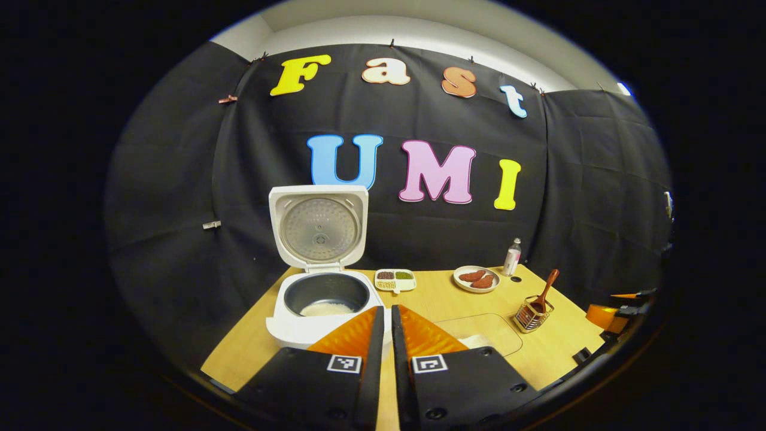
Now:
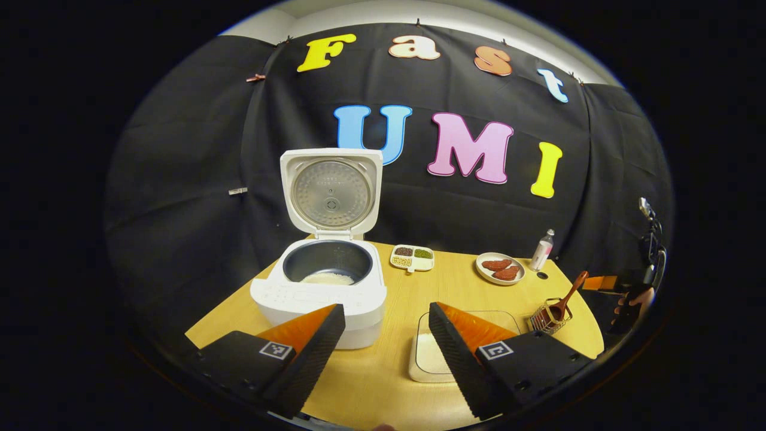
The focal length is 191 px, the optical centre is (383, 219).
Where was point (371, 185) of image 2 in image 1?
[358, 220]
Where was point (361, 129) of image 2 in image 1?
[334, 160]
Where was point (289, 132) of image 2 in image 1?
[262, 161]
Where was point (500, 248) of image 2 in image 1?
[472, 260]
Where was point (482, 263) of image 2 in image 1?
[459, 276]
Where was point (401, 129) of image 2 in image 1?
[373, 159]
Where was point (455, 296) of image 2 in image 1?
[441, 309]
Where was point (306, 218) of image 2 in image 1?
[295, 254]
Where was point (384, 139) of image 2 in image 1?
[357, 169]
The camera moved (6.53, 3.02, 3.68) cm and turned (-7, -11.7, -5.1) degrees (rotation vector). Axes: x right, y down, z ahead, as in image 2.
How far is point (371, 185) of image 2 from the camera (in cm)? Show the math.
Same point in image 1: (358, 220)
Lens distortion: small
With the camera's turn undone = (358, 220) rotated by (7, 11.7, 5.1) degrees = (398, 196)
Shift in x = 398 − 371 = 27 px
Pixels from centre = 398 − 383 = 15 px
Depth = (focal length × move right − pixels from centre × move ahead) ÷ shift = (191 × 6.53 − 15 × 3.68) ÷ 27 = (1247.23 − 55.2) ÷ 27 = 1192.03 ÷ 27 = 44.1 cm
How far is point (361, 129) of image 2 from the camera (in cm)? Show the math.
Same point in image 1: (334, 160)
Lens distortion: too large to triangulate
Estimated depth ≈ 71.3 cm
